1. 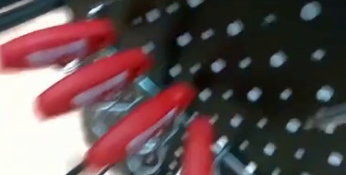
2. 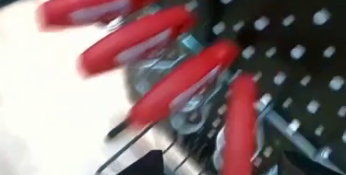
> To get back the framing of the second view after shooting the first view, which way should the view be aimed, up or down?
down
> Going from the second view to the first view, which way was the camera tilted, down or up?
up
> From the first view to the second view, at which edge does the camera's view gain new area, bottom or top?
bottom
